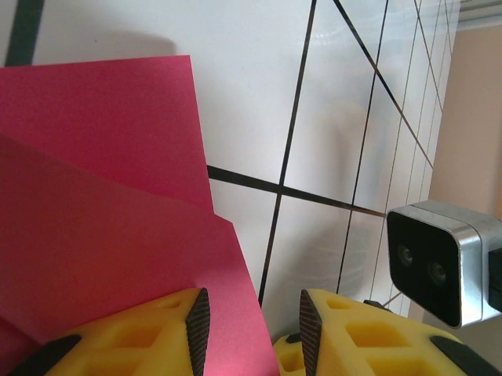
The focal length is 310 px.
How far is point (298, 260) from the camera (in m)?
0.16
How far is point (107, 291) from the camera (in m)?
0.07
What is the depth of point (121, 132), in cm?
7.1
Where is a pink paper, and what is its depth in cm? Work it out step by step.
Location: (119, 119)
Edge pixels: (30, 145), (200, 133)
Size in the image = √((200 − 30)² + (145 − 133)²) = 170 px
Real size ≈ 4.1 cm
Distance from the camera = focal length × real size / size in the image = 310 × 4.1 / 170 = 7.5 cm
